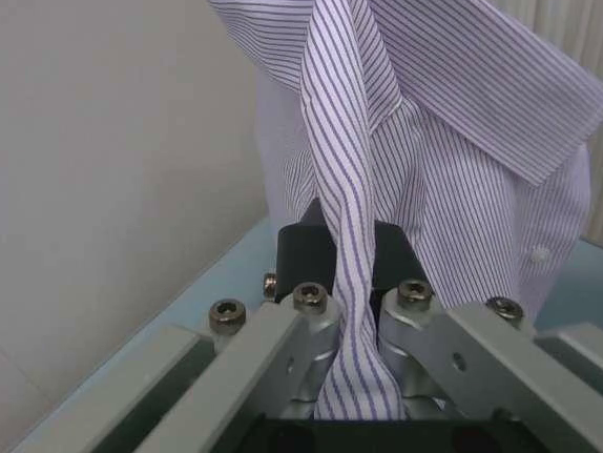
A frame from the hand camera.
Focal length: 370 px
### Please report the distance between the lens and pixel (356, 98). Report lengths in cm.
around 15.1 cm

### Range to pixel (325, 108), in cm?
around 15.0 cm

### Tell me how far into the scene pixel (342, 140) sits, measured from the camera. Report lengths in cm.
around 14.7 cm

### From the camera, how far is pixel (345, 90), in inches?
around 5.9 in

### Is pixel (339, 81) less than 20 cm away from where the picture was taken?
yep

